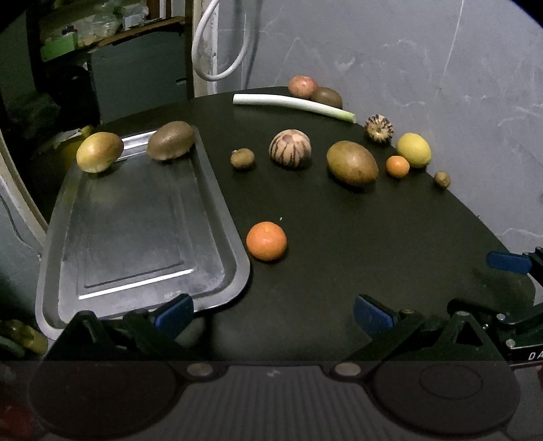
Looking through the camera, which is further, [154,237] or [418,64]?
[418,64]

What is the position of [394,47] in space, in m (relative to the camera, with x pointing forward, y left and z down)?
(0.312, -0.208, -0.326)

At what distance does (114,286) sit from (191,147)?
0.218 metres

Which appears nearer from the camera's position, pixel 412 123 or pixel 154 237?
pixel 154 237

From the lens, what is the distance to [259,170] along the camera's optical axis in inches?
12.44

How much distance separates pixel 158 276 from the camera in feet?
0.670

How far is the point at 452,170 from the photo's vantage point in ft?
1.100

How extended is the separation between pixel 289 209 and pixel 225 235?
0.276 feet

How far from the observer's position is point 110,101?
0.800 metres

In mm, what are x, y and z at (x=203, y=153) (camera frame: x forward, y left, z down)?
(305, 93, -104)

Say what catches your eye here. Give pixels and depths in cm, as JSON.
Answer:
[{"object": "ribbed striped fruit", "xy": [378, 128], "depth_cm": 38.2}, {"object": "striped round fruit", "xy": [289, 148], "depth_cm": 29.5}, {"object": "leek", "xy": [291, 103], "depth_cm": 44.4}, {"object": "metal tray", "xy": [135, 221], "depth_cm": 24.2}, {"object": "black table", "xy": [339, 237], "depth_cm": 25.6}, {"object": "yellow-green fruit", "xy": [99, 152], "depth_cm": 25.6}]

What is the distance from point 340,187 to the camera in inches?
12.23

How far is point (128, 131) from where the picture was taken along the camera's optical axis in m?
0.369

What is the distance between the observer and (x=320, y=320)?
0.195 metres

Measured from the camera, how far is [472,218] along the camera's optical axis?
1.029ft

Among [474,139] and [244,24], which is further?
[244,24]

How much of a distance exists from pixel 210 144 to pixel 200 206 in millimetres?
135

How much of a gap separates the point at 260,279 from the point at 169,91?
113.1 cm
